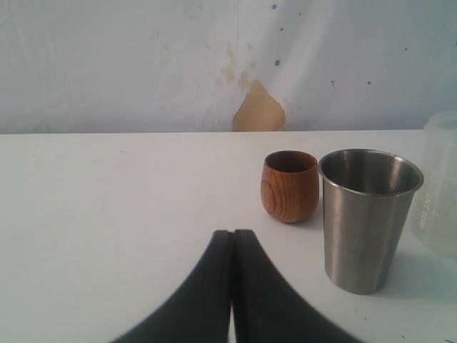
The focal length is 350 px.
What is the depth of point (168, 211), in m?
0.477
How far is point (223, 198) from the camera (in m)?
0.503
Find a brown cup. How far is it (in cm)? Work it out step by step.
Pixel: (289, 186)
Endpoints: (289, 151), (289, 222)
Span in the image = 222 − 151 = 71 px
Real span ≈ 9.0 cm
Depth = focal length × real span ÷ span in the image = 350 × 9.0 ÷ 71 = 44.4 cm
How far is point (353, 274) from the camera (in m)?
0.333
